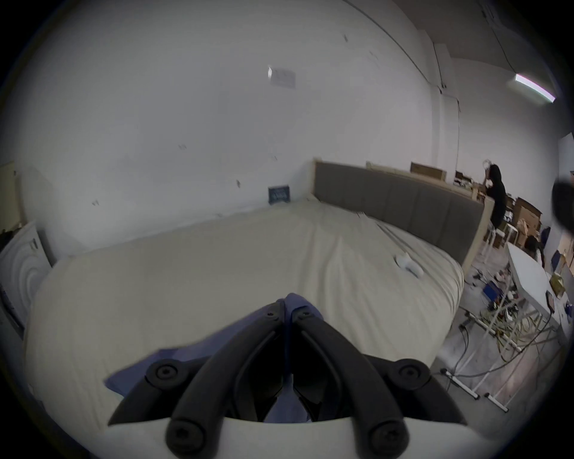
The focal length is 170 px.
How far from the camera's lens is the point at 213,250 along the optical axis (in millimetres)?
629

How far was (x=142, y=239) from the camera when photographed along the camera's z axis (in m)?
0.684

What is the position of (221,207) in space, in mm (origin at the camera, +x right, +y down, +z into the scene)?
(-440, -148, 1072)

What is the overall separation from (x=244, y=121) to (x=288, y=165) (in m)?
0.462

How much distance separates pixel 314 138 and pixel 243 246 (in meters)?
1.102

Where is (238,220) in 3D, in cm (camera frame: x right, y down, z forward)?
(-26.3, -5.4, 89.0)

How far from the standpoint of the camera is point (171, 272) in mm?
492

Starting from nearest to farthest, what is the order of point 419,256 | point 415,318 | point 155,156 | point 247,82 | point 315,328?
1. point 315,328
2. point 415,318
3. point 419,256
4. point 155,156
5. point 247,82

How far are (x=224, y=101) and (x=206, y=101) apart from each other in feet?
0.375

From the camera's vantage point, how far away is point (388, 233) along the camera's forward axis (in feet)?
2.322

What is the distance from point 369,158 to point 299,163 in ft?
3.442

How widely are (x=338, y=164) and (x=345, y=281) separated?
797mm

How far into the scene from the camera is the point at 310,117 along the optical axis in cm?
116.8

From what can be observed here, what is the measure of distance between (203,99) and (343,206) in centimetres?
110.4

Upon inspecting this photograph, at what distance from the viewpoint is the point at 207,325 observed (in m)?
0.337

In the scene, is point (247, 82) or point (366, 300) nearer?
point (366, 300)

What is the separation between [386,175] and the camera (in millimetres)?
749

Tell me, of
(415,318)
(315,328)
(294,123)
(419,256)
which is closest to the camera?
(315,328)

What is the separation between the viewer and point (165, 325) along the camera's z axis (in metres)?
0.311

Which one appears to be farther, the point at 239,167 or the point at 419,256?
the point at 239,167

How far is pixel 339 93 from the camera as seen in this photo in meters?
1.213

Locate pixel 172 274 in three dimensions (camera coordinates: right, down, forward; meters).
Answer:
(-0.392, 0.153, 0.485)

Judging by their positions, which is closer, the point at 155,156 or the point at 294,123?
the point at 155,156
